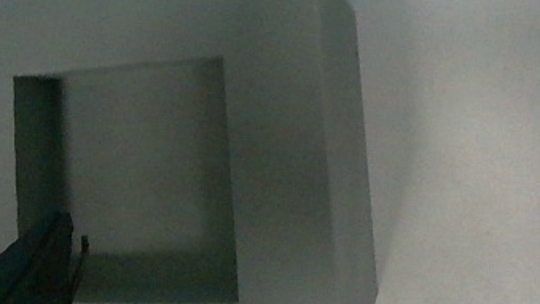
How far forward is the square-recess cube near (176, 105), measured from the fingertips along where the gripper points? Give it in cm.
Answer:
5.2 cm.
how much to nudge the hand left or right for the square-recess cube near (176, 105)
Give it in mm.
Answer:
Left by 26 mm.
